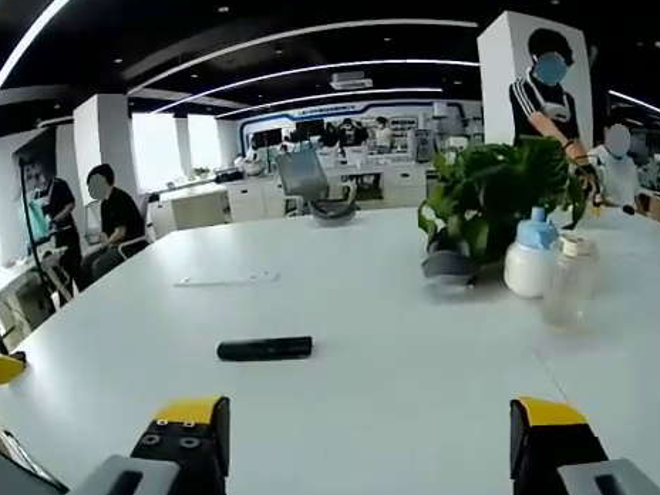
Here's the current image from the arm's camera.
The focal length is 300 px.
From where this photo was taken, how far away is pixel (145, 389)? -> Looks like 36 centimetres.
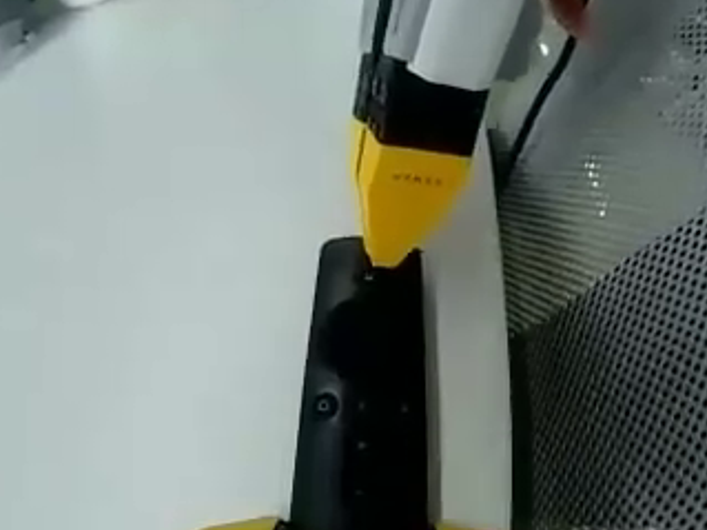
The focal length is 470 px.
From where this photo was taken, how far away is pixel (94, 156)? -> Looks like 24 centimetres.
